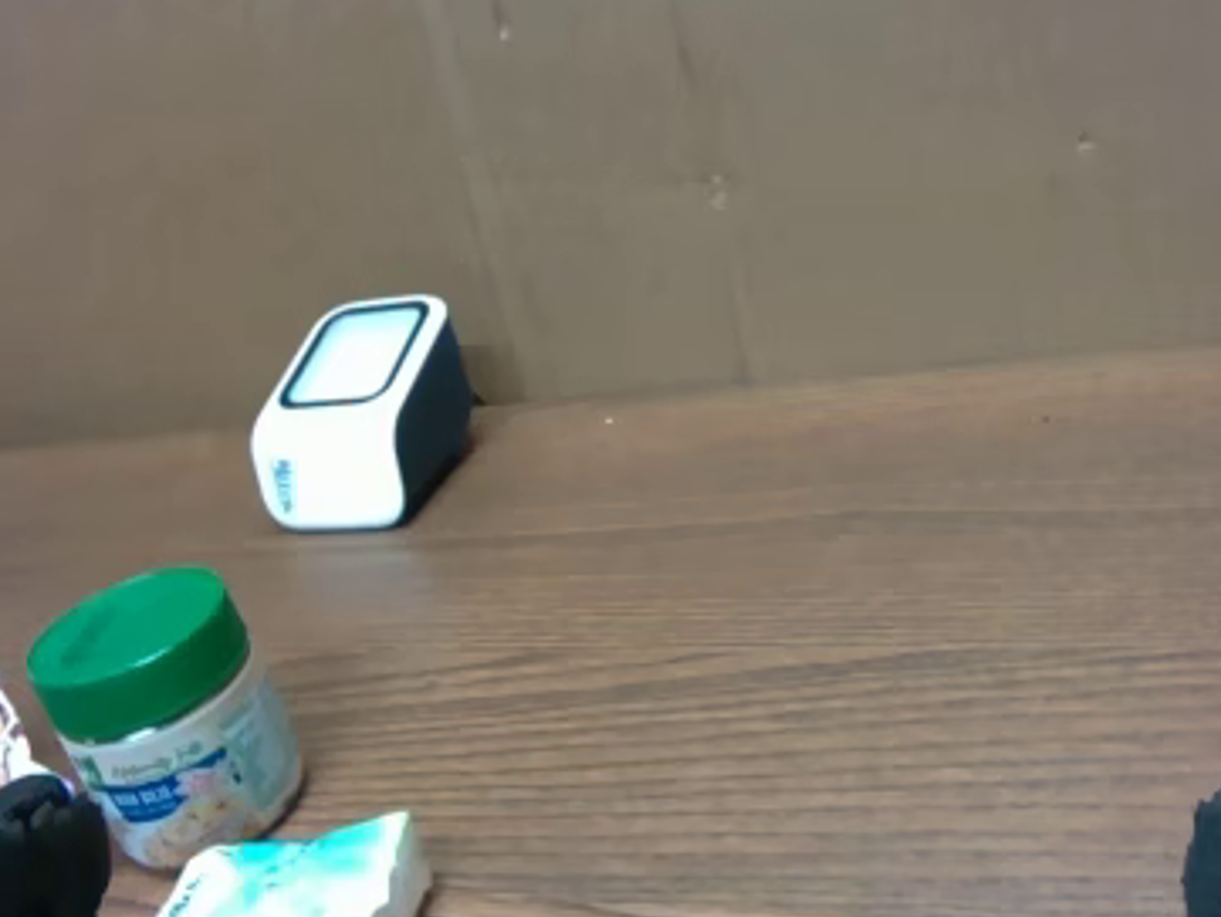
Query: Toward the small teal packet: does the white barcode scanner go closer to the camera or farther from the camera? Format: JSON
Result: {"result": "closer"}
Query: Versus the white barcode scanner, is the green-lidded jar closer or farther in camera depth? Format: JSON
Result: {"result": "closer"}
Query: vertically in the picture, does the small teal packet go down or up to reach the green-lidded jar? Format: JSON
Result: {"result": "up"}
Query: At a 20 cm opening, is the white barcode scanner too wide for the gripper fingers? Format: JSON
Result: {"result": false}
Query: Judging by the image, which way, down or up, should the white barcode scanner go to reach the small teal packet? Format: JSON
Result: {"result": "down"}
